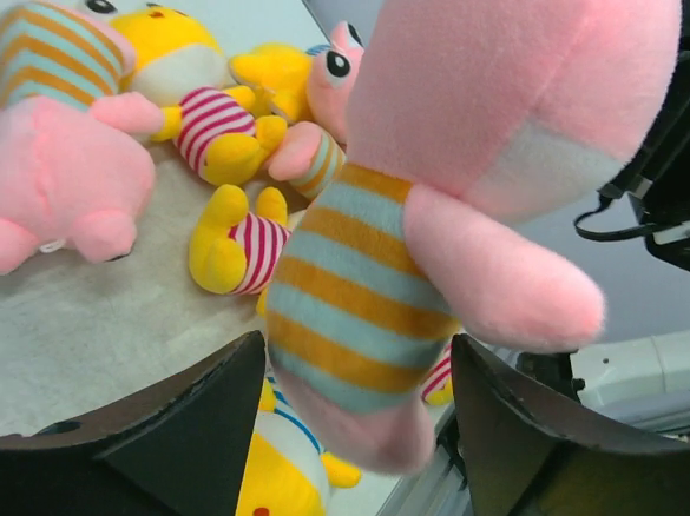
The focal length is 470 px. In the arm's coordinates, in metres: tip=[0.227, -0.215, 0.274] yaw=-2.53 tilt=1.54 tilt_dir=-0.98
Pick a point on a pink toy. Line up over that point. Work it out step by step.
Pink toy: pixel (497, 111)
Where the gripper would land: (359, 341)
Gap right in the image ≈ -0.018 m (as if seen from straight overhead; perspective puts the point's pixel right of the landing spot)
Gap up in the image ≈ 0.026 m
Image right, in the arm's axes = (cos(yaw), sin(yaw)) = (cos(-2.53), sin(-2.53)) = (-0.819, -0.574)
Image up, in the arm's axes = (-sin(yaw), cos(yaw)) = (0.574, -0.819)
Move = gap right × image right + gap up × image up = -0.018 × (-0.819, -0.574) + 0.026 × (0.574, -0.819) = (0.030, -0.011) m
New position = tip + move = (0.227, -0.215) + (0.030, -0.011) = (0.257, -0.226) m
Distance to move = √(0.030² + (-0.011)²) = 0.032 m
Lined up to begin with (within 0.02 m)? 0.032 ≥ 0.02, so no
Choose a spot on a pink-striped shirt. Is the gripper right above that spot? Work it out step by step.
Pink-striped shirt: pixel (210, 112)
Where the gripper would land: (359, 341)
Gap right in the image ≈ -0.039 m
Gap up in the image ≈ 0.308 m
Image right, in the arm's axes = (cos(yaw), sin(yaw)) = (cos(-2.53), sin(-2.53)) = (-0.819, -0.574)
Image up, in the arm's axes = (-sin(yaw), cos(yaw)) = (0.574, -0.819)
Move = gap right × image right + gap up × image up = -0.039 × (-0.819, -0.574) + 0.308 × (0.574, -0.819) = (0.209, -0.230) m
New position = tip + move = (0.227, -0.215) + (0.209, -0.230) = (0.436, -0.445) m
Distance to move = √(0.209² + (-0.230)²) = 0.311 m
Lined up (within 0.02 m)? 0.311 ≥ 0.02, so no
